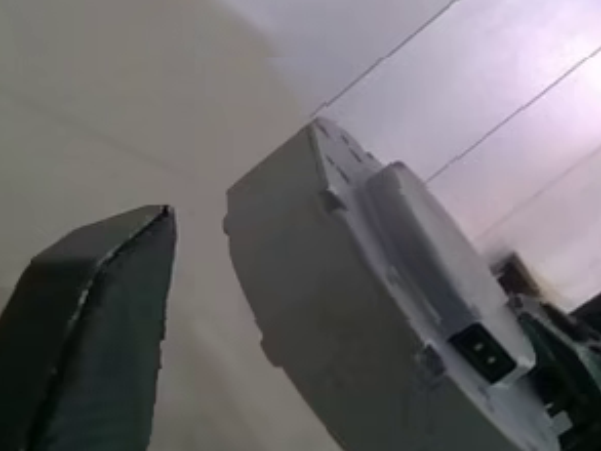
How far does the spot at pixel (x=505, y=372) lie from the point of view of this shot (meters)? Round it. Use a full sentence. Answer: The camera is separated from the spot at pixel (x=505, y=372) by 0.15 m.
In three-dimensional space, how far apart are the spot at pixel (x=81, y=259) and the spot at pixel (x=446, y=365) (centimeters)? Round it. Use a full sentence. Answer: The straight-line distance between the spot at pixel (x=81, y=259) and the spot at pixel (x=446, y=365) is 8 cm.
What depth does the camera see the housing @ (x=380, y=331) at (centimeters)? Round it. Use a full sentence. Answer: Looking through the camera, the housing @ (x=380, y=331) is about 14 cm away.
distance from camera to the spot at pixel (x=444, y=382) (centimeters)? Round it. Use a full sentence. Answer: The spot at pixel (x=444, y=382) has a depth from the camera of 14 cm.
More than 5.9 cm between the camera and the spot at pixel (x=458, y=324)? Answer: yes
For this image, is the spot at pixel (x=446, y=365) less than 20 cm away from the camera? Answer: yes
